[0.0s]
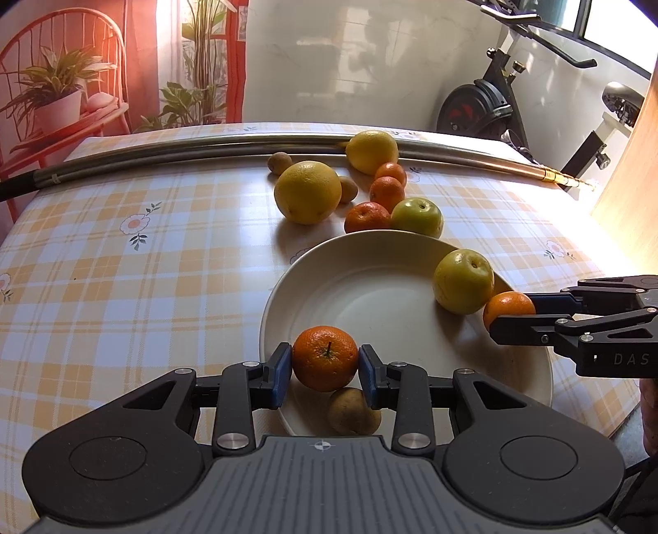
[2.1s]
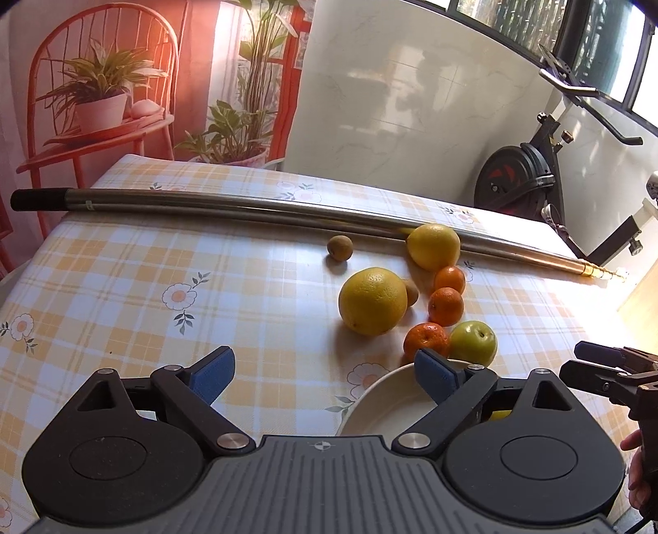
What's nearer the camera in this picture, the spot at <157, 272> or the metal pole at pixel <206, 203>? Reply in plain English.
The spot at <157, 272> is nearer.
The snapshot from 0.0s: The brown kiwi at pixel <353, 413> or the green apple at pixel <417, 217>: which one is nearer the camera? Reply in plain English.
The brown kiwi is closest.
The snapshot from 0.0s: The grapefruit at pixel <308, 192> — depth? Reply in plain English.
Approximately 24.1 cm.
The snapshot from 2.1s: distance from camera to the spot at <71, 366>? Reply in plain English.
Somewhere near 17.3 cm.
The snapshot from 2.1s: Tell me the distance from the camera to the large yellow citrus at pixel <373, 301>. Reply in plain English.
It's 23.2 cm away.
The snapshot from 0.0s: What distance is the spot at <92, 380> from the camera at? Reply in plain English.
Its depth is about 14.9 cm.
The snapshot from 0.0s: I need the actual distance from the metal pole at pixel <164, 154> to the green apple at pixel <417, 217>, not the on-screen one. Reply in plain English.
approx 29.8 cm
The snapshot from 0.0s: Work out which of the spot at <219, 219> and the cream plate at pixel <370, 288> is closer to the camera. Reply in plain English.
The cream plate at pixel <370, 288> is in front.
